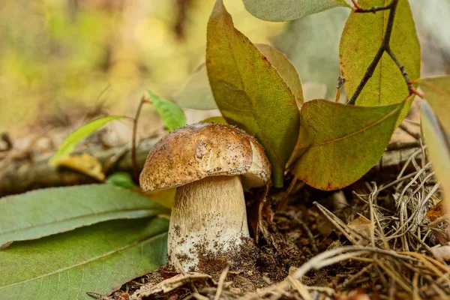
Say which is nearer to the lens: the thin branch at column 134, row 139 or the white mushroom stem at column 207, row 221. the white mushroom stem
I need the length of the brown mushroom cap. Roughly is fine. 2 inches
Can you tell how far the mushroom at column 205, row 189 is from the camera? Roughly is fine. 12 inches
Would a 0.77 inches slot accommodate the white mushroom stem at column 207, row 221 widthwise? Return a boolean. false
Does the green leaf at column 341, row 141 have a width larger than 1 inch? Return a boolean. true
